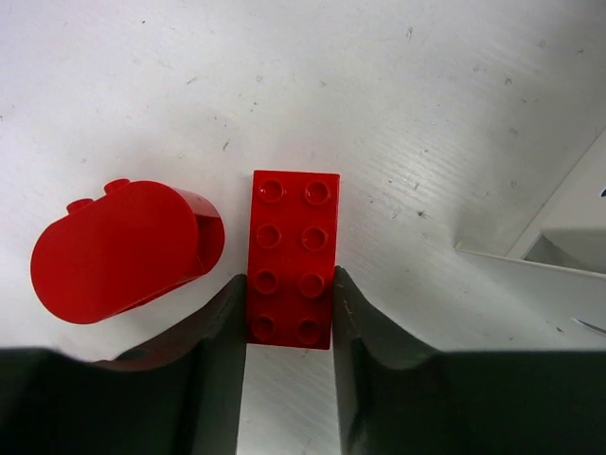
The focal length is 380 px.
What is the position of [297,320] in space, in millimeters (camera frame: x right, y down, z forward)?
(-3, 32, 133)

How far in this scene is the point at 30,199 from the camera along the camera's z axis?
0.16m

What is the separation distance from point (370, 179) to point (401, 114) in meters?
0.03

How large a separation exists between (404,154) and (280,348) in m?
0.09

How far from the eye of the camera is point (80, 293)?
12.7 cm

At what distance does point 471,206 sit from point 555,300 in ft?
0.14

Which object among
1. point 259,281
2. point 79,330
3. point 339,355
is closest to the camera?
point 339,355

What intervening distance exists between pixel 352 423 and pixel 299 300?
2.13 inches

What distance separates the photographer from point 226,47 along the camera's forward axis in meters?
0.15

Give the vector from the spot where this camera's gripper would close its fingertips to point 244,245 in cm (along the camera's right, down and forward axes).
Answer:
(-1.9, -1.3, 0.4)

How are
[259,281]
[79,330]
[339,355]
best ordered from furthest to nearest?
[79,330]
[259,281]
[339,355]

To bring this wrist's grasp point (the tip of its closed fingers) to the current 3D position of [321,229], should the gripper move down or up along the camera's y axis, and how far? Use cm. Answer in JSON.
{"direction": "up", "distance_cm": 1.9}

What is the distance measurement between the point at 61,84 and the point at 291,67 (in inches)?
3.95

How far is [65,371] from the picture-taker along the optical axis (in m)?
0.04

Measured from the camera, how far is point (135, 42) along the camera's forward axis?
0.16 metres

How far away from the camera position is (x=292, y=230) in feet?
0.44

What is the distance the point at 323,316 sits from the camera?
0.436 feet

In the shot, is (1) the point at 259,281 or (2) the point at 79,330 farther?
(2) the point at 79,330

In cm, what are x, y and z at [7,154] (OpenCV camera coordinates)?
(-13.1, -3.3, 16.2)

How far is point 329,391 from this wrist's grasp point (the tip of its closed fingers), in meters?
0.05

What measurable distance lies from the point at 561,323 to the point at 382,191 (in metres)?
0.09

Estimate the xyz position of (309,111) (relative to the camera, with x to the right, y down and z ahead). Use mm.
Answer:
(2, -48, 151)

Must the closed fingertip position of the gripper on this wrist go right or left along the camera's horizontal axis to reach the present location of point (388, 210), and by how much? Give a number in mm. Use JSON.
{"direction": "right", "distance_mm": 38}

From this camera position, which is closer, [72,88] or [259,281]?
[259,281]

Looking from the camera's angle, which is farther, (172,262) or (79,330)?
(79,330)

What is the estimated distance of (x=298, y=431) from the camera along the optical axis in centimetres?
15.1

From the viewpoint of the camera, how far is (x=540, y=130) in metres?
0.14
